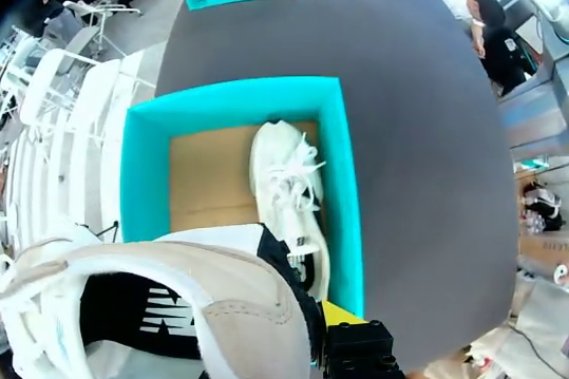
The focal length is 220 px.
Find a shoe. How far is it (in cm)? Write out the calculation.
Pixel: (286, 184)
Opposite edges: (258, 213), (317, 210)
Size in the image = √((317 - 258)² + (213 - 210)²) = 59 px
Actual size ≈ 7.9 cm
Depth = focal length × actual size / size in the image = 220 × 7.9 / 59 = 29.5 cm
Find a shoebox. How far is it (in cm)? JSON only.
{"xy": [188, 139], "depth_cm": 35.5}
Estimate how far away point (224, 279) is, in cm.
6.9
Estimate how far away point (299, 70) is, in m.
0.38
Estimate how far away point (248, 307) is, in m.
0.06
